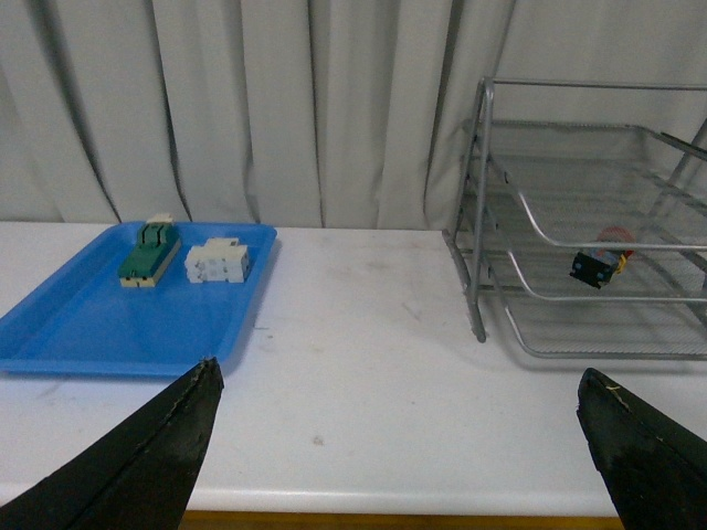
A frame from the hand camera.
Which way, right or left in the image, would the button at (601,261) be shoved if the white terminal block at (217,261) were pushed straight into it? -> right
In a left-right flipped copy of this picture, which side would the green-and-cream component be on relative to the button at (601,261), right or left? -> right
